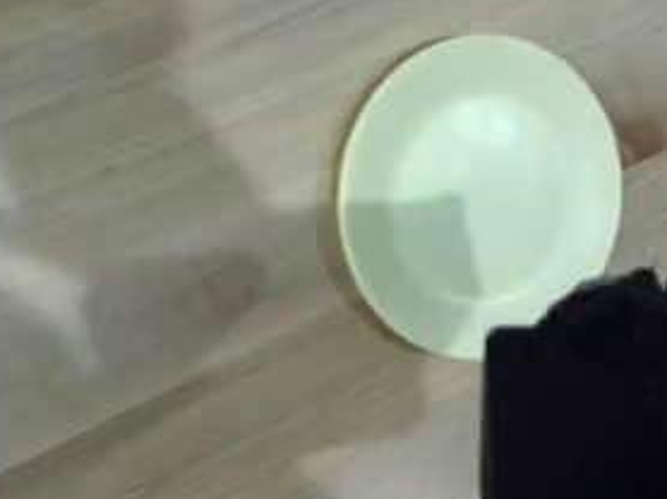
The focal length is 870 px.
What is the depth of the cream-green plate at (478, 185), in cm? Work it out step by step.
Actual span ≈ 11.2 cm
Edge pixels: (351, 270), (599, 105)
Apparent span = √((599 - 351)² + (270 - 105)²) = 298 px
Distance from the camera = focal length · actual span / apparent span = 870 · 11.2 / 298 = 32.7 cm
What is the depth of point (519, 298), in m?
0.325
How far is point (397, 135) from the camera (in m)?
0.296
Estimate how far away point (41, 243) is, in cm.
24.8
